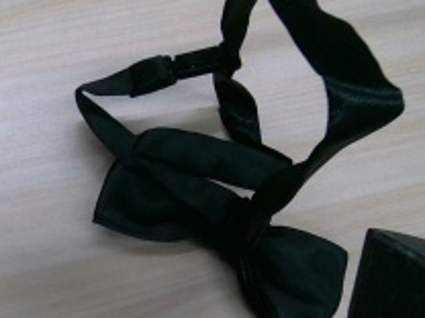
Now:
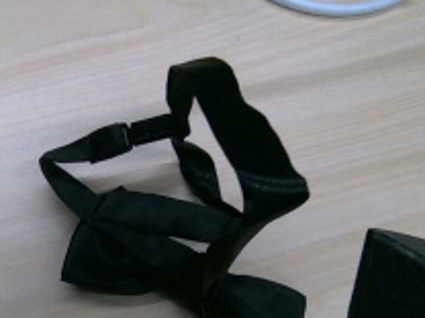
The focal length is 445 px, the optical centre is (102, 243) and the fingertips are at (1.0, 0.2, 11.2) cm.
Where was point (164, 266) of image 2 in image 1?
[205, 209]
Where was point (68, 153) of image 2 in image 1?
[107, 85]
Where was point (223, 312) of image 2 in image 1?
[262, 264]
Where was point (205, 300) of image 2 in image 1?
[246, 248]
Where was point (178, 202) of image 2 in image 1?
[223, 142]
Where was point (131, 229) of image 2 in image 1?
[172, 168]
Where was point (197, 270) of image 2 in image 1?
[241, 214]
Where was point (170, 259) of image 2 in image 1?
[211, 204]
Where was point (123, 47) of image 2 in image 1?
out of view
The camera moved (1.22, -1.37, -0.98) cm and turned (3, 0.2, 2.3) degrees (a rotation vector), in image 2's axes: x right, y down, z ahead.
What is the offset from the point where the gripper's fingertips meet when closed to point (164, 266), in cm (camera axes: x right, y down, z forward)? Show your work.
Match in image 1: (205, 209)
Lens distortion: small
Corrected for the turn = (205, 209) rotated by (-3, -0.2, -2.3) degrees = (202, 228)
Shift in x = 202 − 164 = 38 px
Pixels from centre = 202 − 102 = 100 px
Depth = (focal length × move right − pixels from centre × move ahead) ÷ shift = (445 × 1.22 − 100 × (-0.98)) ÷ 38 = (542.9 − (-98)) ÷ 38 = 640.9 ÷ 38 = 16.9 cm
Right of the camera = (x − centre x) × depth ÷ focal length = (164 − 102) × 16.9 ÷ 445 = 2.4 cm
Down from the camera = (y − centre y) × depth ÷ focal length = (266 − 243) × 16.9 ÷ 445 = 0.9 cm
From the fingertips = (right, down, depth) − fingertips = (2.4, 0.9, 16.9) − (1.0, 0.2, 11.2) = (1.4, 0.7, 5.7) cm
Between the fingers? no
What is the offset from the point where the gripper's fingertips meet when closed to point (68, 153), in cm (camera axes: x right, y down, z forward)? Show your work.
Match in image 1: (107, 85)
Lens distortion: small
Corrected for the turn = (107, 85) rotated by (-3, -0.2, -2.3) degrees = (100, 111)
Shift in y = 111 − 153 = -42 px
Pixels from centre = 111 − 243 = -132 px
Depth = (focal length × move down − pixels from centre × move ahead) ÷ shift = (445 × (-1.37) − (-132) × (-0.98)) ÷ (-42) = (-609.65 − 129.36) ÷ (-42) = -739.01 ÷ (-42) = 17.6 cm
Right of the camera = (x − centre x) × depth ÷ focal length = (68 − 102) × 17.6 ÷ 445 = -1.3 cm
Down from the camera = (y − centre y) × depth ÷ focal length = (153 − 243) × 17.6 ÷ 445 = -3.6 cm
From the fingertips = (right, down, depth) − fingertips = (-1.3, -3.6, 17.6) − (1.0, 0.2, 11.2) = (-2.3, -3.8, 6.4) cm
Between the fingers? no
